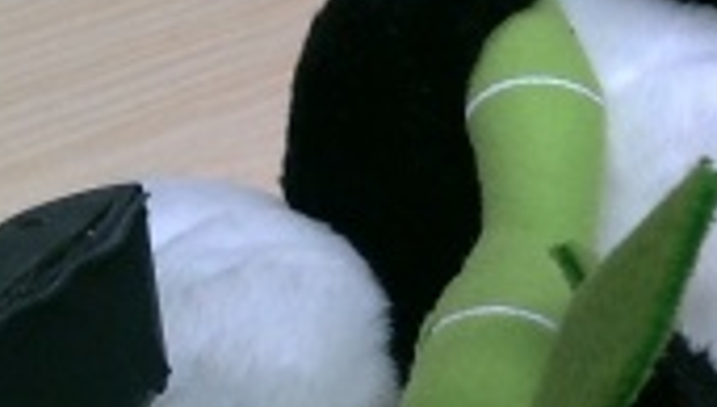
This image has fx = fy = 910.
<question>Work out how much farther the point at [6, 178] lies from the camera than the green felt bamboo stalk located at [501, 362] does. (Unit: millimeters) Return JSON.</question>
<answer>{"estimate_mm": 174}</answer>
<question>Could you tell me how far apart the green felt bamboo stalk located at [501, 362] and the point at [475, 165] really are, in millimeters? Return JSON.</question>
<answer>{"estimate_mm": 45}</answer>
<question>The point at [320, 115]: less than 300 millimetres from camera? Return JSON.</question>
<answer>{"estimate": true}</answer>
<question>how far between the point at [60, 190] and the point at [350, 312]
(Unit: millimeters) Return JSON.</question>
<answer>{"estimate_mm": 162}</answer>
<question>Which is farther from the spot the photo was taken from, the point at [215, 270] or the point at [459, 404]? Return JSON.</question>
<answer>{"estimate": "point at [215, 270]"}</answer>
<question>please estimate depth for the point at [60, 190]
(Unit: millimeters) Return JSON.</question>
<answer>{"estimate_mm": 263}</answer>
